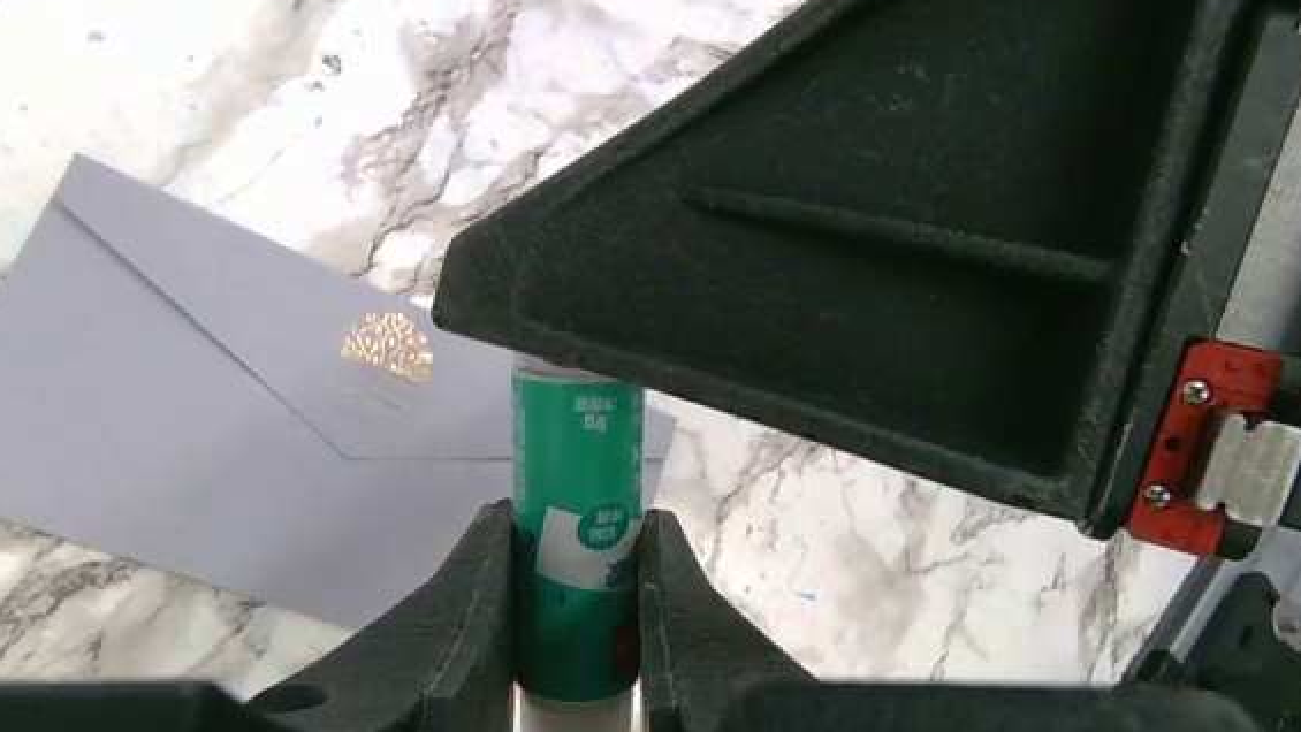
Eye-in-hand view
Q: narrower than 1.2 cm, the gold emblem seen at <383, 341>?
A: no
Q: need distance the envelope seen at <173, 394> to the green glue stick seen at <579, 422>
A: approx. 20.4 cm
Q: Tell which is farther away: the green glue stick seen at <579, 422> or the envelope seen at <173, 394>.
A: the envelope
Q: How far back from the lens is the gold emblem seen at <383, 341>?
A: approx. 31.0 cm
